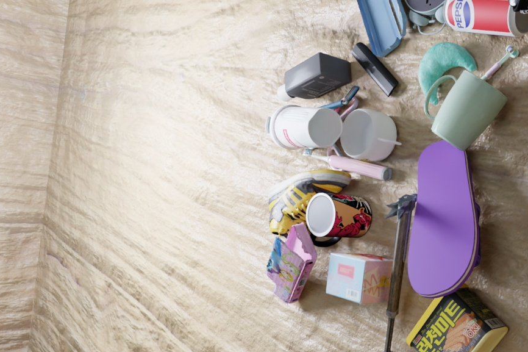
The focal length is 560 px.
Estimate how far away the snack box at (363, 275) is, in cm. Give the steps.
Edges: (326, 278), (390, 278)
Real size across the view ≈ 11.6 cm
Apparent size = 390 − 326 = 64 px
Distance from the camera = focal length × real size ÷ apparent size = 560 × 11.6 ÷ 64 = 101.5 cm
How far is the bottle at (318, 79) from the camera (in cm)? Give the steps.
Edges: (278, 95), (349, 62)
Real size across the view ≈ 16.5 cm
Apparent size = √((349 − 278)² + (95 − 62)²) = 78 px
Distance from the camera = focal length × real size ÷ apparent size = 560 × 16.5 ÷ 78 = 118.5 cm
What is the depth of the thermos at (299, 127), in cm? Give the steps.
Edges: (265, 127), (342, 127)
Real size across the view ≈ 15.3 cm
Apparent size = 342 − 265 = 77 px
Distance from the camera = focal length × real size ÷ apparent size = 560 × 15.3 ÷ 77 = 111.3 cm
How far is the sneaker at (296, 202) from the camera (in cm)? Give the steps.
Edges: (271, 232), (345, 171)
Real size across the view ≈ 19.7 cm
Apparent size = √((345 − 271)² + (232 − 171)²) = 96 px
Distance from the camera = focal length × real size ÷ apparent size = 560 × 19.7 ÷ 96 = 114.9 cm
